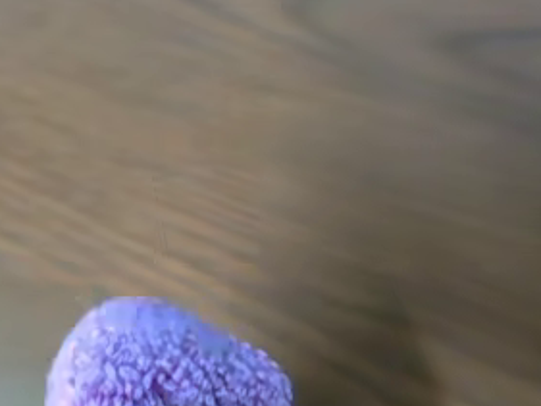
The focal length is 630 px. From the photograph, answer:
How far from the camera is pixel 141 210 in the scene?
0.37m

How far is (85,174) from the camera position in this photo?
14.91 inches

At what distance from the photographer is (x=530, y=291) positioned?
1.239ft

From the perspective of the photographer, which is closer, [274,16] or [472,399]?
[472,399]

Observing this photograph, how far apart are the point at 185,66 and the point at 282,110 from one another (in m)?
0.07

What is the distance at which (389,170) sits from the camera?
0.40 meters

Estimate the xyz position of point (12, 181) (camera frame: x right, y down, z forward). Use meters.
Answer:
(-0.161, -0.014, 0.371)

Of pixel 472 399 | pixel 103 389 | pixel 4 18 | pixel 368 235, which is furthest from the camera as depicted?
pixel 4 18

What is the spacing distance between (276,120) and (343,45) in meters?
0.07

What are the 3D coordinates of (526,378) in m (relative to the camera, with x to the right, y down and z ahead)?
(0.130, 0.092, 0.357)

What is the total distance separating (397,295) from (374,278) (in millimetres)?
15

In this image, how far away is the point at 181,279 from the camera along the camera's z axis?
1.172 ft

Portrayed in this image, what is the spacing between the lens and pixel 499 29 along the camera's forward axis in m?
0.45

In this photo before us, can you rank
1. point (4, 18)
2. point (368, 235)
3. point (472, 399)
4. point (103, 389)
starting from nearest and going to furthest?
point (103, 389)
point (472, 399)
point (368, 235)
point (4, 18)

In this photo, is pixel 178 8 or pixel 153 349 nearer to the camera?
pixel 153 349

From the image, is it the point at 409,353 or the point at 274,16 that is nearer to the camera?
the point at 409,353

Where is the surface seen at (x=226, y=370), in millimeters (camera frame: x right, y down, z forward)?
(-8, 28, 105)

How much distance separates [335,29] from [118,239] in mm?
204

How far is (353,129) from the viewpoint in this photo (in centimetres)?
41.0

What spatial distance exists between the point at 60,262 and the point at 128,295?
0.05 metres

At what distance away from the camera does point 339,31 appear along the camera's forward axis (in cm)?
44.1

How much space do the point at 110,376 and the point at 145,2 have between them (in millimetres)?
384

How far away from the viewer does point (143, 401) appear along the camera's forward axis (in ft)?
0.31
